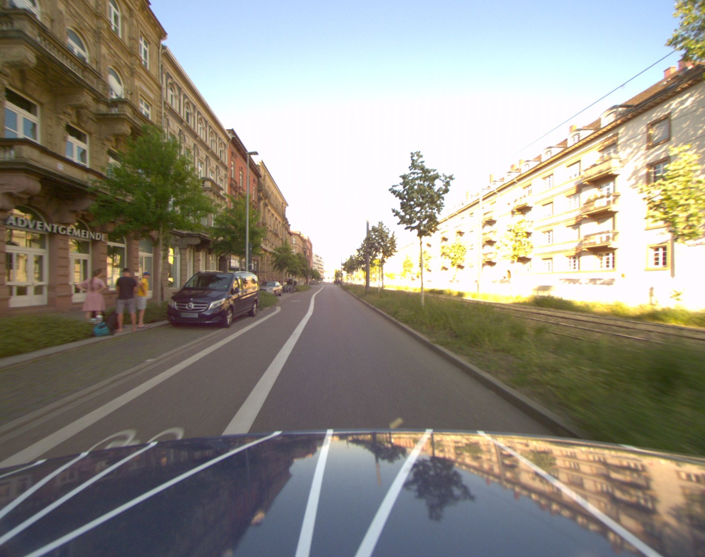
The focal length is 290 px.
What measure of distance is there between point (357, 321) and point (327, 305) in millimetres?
7860

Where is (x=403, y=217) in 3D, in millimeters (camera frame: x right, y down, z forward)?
(1815, -2256, 11164)

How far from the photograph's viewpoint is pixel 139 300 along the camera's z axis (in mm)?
8160

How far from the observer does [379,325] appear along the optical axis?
10466mm

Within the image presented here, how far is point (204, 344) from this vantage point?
7.55 m

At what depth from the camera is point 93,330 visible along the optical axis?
7.18 meters

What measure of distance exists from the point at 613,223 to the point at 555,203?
7420 millimetres

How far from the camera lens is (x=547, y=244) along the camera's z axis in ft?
117

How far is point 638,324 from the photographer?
11.4 metres

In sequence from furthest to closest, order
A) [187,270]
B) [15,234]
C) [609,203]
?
[609,203]
[187,270]
[15,234]

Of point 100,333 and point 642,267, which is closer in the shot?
point 100,333

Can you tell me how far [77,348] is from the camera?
6166 millimetres

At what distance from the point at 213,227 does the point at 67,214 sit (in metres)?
10.2

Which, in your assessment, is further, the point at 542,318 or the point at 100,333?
the point at 542,318

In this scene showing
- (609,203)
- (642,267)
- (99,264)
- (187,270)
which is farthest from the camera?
(609,203)

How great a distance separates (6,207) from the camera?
875 cm

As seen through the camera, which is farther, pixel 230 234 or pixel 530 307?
pixel 230 234

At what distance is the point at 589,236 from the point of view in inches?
1169

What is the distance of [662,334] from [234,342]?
40.6 ft

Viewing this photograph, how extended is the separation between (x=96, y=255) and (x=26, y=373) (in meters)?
10.7

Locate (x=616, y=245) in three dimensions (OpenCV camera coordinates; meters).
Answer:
(22.31, -2.74, 26.98)

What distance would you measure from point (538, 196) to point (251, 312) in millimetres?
38122

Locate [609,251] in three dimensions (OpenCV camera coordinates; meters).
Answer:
(22.87, -2.41, 28.35)
